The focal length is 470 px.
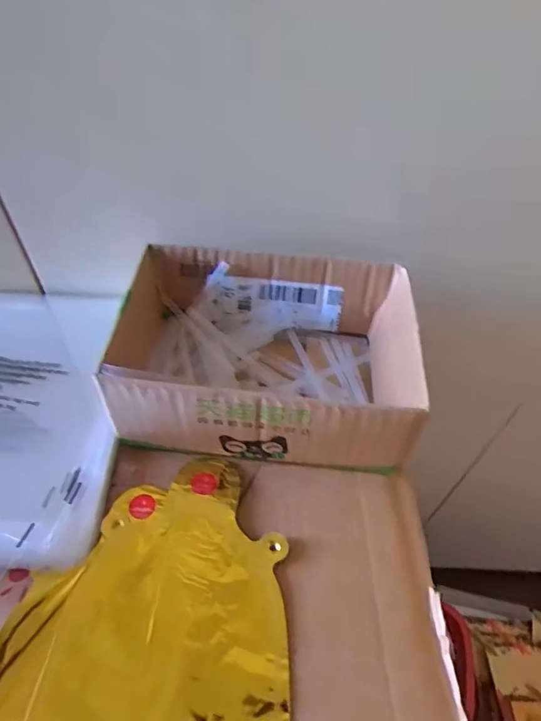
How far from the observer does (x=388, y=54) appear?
24.23 inches

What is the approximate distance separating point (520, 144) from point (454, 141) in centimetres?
8.6

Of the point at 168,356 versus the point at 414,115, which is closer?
the point at 168,356

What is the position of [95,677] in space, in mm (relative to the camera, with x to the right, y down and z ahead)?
(-84, 152, 226)

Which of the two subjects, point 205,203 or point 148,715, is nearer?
point 148,715

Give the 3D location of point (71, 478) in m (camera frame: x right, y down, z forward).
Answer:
(-0.118, 0.070, 0.279)

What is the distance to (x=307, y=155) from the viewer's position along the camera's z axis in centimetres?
61.9

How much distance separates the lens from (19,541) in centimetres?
24.1

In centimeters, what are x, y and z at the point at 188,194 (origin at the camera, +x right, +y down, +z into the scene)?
(-8.8, -17.8, 50.6)

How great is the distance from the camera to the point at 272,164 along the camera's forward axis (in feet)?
1.937

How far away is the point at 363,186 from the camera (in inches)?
25.91

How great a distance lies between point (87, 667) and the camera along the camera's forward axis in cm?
22.8

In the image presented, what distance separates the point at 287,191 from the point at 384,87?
7.69 inches

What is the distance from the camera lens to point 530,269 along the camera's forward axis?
0.658 meters

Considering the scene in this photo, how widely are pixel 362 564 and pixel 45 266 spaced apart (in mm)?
341

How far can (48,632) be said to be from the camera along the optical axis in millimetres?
234

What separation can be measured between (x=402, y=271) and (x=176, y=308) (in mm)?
163

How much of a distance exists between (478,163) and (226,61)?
1.214 feet

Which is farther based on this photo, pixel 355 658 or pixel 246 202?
pixel 246 202

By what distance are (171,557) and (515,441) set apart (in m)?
0.561

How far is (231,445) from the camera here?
293mm

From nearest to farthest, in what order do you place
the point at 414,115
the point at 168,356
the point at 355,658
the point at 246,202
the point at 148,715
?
the point at 148,715 → the point at 355,658 → the point at 168,356 → the point at 246,202 → the point at 414,115

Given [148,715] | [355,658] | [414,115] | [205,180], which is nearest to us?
[148,715]
